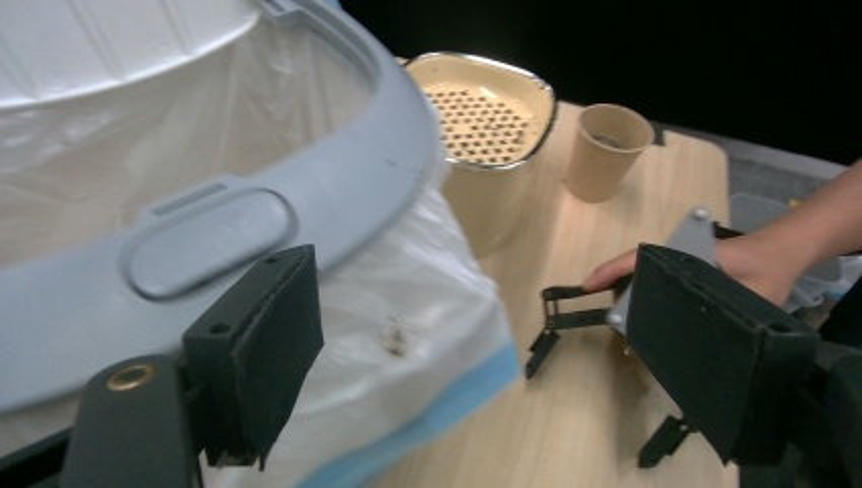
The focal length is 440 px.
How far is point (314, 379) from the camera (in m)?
0.132
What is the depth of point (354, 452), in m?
0.153
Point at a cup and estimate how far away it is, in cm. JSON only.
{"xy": [606, 157], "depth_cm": 42.4}
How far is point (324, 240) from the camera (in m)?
0.118
